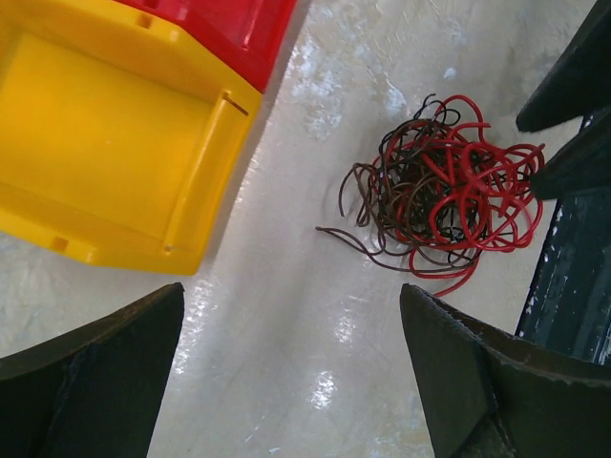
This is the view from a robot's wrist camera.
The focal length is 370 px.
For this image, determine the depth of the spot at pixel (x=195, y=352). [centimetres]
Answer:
Roughly 25.2 cm.
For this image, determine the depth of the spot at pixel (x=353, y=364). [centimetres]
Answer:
Roughly 26.1 cm.
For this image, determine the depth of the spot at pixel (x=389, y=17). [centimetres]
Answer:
Roughly 26.4 cm.
